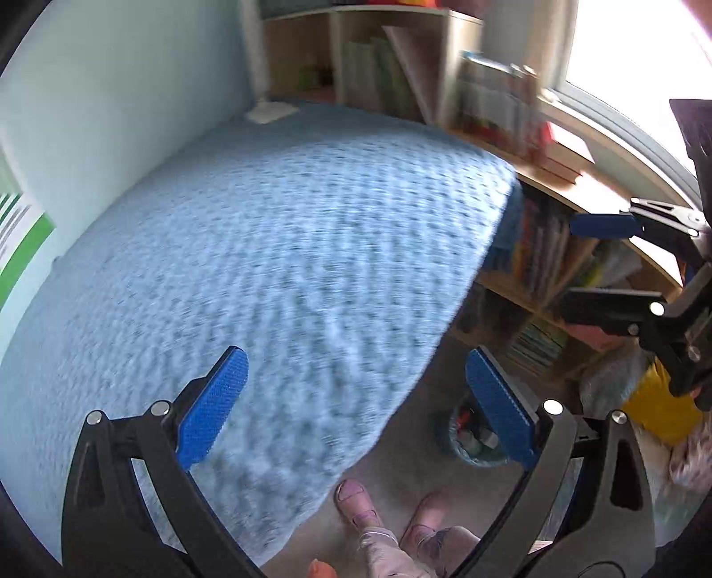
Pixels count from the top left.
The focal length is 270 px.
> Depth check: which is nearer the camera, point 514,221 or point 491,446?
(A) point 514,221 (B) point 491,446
A
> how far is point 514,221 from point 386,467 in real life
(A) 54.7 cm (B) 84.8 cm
B
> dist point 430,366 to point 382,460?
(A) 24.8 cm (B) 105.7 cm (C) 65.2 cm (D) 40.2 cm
D
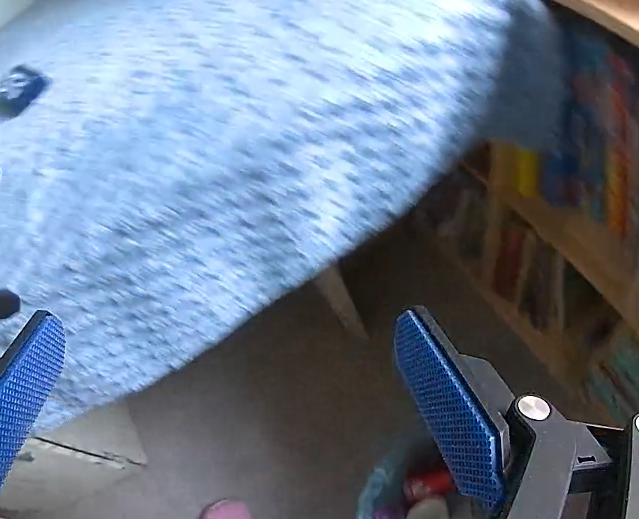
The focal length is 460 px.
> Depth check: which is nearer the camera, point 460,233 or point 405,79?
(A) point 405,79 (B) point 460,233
A
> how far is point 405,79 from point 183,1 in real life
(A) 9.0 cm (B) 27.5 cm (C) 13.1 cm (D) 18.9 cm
B
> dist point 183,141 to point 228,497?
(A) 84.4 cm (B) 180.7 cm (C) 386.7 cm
A
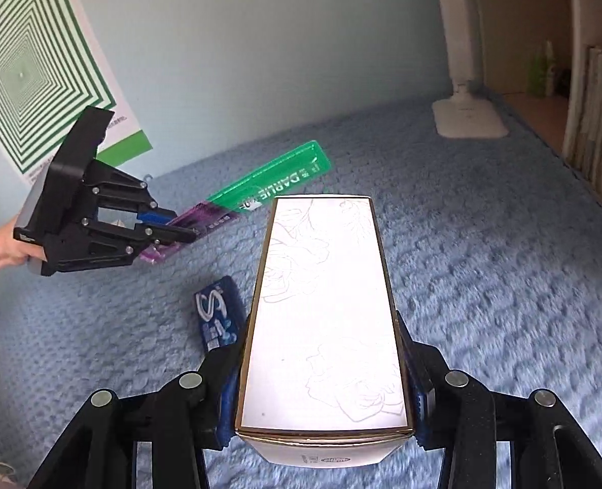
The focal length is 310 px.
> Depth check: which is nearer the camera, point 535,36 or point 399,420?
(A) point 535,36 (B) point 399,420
B
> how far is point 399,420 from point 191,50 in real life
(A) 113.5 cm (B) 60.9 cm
B
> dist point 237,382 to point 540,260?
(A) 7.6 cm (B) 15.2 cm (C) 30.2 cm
C
